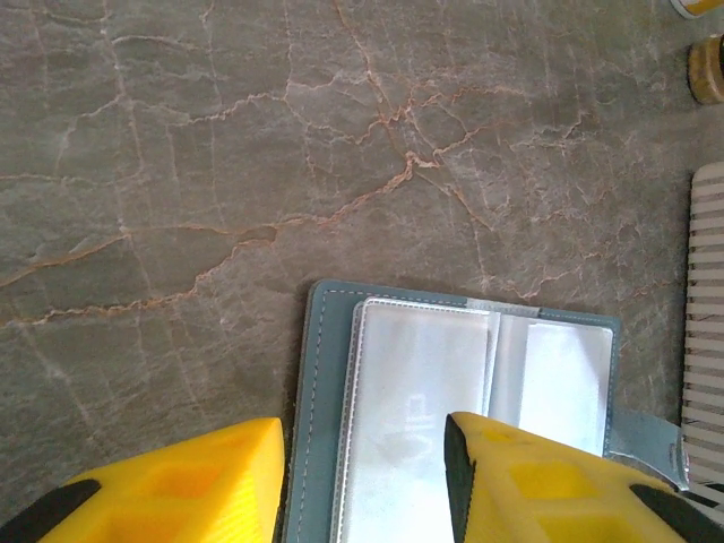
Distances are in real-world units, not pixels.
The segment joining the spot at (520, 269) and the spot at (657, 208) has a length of 0.122 metres.
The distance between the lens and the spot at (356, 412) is 0.126 metres.
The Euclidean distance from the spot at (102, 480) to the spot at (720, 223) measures 0.302 metres.
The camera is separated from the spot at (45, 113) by 0.094 metres.
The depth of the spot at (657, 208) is 0.240 metres.
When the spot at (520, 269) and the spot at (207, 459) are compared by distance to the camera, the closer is the spot at (207, 459).
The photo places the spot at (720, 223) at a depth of 0.242 metres.
